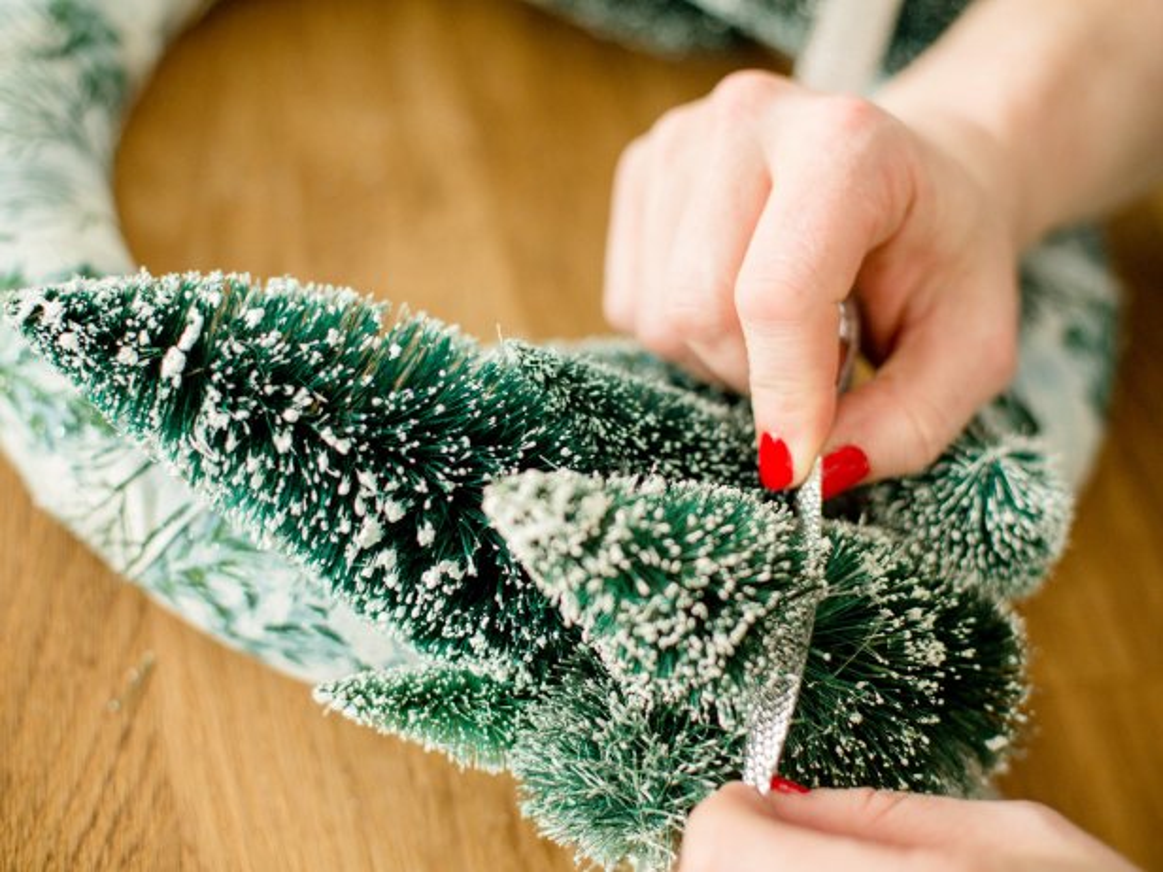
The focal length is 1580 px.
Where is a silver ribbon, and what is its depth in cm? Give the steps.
Position in the image: (793, 614)
Opposite edges: (759, 791), (854, 308)
Span in pixels = sqrt((854 - 759)^2 + (791 - 308)^2) = 492 px
Real span: about 10.5 cm
Depth = focal length * real span / span in pixels = 1580 * 10.5 / 492 = 33.7 cm
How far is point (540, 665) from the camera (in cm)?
35.2
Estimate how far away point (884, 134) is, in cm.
43.5
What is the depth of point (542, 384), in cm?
35.7
